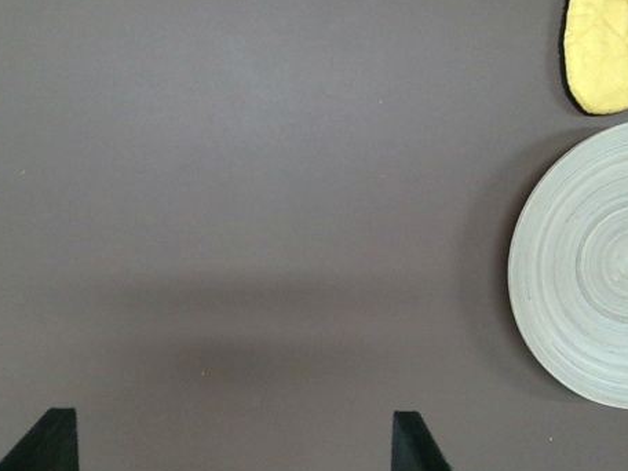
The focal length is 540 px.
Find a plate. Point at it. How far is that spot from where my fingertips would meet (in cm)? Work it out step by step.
Where the fingertips would meet: at (238, 421), depth ~ 16.4 cm
Plate: at (608, 254), depth ~ 54.8 cm
Ahead = object depth - fingertip depth = 54.8 - 16.4 = 38.4 cm
Right of the fingertips ~ 35.8 cm
Down from the fingertips ~ -2.7 cm
Distance = sqrt(ahead**2 + right**2 + down**2) = sqrt(38.4**2 + 35.8**2 + (-2.7)**2) = 52.6 cm
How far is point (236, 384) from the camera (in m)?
0.57
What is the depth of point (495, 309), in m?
0.57
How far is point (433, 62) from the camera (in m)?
0.54
